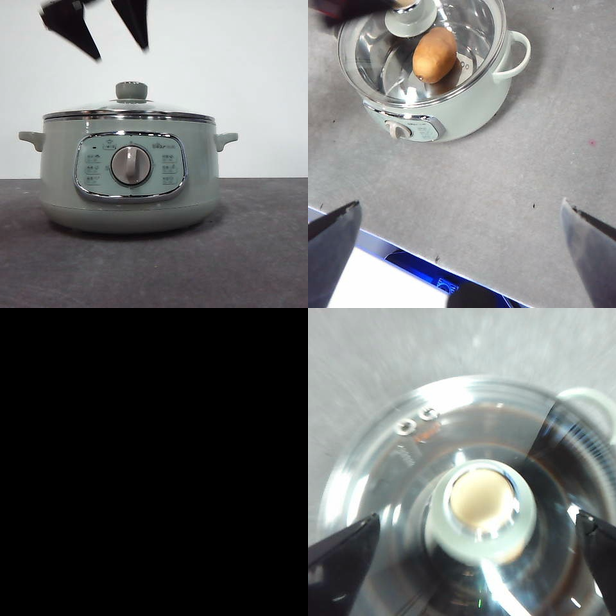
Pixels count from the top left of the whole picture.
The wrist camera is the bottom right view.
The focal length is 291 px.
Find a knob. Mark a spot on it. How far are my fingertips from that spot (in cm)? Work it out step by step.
Where the fingertips would meet: pixel (478, 520), depth: about 13.3 cm
Knob: pixel (480, 512), depth: about 17.4 cm
Ahead = object depth - fingertip depth = 17.4 - 13.3 = 4.1 cm
Right of the fingertips: about 0.1 cm
Down from the fingertips: about 0.3 cm
Straight-line distance = sqrt(ahead^2 + right^2 + down^2) = sqrt(4.1^2 + 0.1^2 + 0.3^2) = 4.1 cm
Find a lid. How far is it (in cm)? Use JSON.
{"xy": [383, 468], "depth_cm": 25.6}
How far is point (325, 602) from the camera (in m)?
0.092
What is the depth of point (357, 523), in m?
0.116
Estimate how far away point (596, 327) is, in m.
0.446
